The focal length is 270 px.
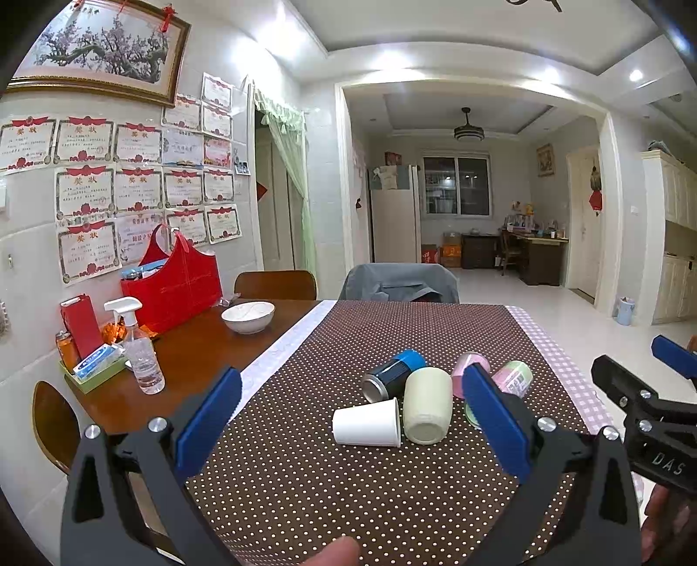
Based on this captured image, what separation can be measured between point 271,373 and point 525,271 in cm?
417.7

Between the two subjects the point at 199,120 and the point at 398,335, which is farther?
the point at 199,120

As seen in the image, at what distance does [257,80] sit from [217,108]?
23.36 inches

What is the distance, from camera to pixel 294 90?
79.67 inches

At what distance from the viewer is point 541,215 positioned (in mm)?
3808

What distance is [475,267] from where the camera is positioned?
4555 millimetres

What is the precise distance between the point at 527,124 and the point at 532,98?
5.654 feet

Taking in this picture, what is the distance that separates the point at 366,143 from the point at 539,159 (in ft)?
10.383

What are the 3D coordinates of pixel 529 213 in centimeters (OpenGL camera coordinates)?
(343.9, 149.5, -415.6)

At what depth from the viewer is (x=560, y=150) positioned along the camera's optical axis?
276.1cm

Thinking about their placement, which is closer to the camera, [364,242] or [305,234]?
[305,234]

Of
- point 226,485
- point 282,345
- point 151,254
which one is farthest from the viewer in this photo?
point 151,254

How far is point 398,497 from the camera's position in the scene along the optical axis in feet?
0.807

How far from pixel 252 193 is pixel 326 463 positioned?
167.9 cm

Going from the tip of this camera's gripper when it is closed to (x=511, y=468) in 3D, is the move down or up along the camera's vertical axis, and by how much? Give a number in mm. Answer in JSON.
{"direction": "down", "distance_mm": 22}

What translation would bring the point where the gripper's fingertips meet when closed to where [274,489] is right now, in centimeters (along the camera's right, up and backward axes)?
(-9.6, -21.6, -13.3)

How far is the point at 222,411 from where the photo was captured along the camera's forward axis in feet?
0.286

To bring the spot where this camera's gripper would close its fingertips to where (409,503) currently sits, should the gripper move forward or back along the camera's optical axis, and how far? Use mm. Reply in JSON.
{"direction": "forward", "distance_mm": 106}

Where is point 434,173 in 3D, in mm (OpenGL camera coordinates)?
(1626, 2264, -4619)

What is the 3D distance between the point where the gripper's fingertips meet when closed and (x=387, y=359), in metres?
0.468

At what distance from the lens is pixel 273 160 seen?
2.313m

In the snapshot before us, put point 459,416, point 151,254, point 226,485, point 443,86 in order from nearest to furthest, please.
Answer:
point 226,485 → point 459,416 → point 151,254 → point 443,86

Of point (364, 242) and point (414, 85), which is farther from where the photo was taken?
point (364, 242)

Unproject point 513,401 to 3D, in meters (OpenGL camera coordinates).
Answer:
(0.058, -0.039, -0.077)

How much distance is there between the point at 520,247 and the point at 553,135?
2073 millimetres

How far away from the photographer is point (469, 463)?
0.278 meters

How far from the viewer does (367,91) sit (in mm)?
2267
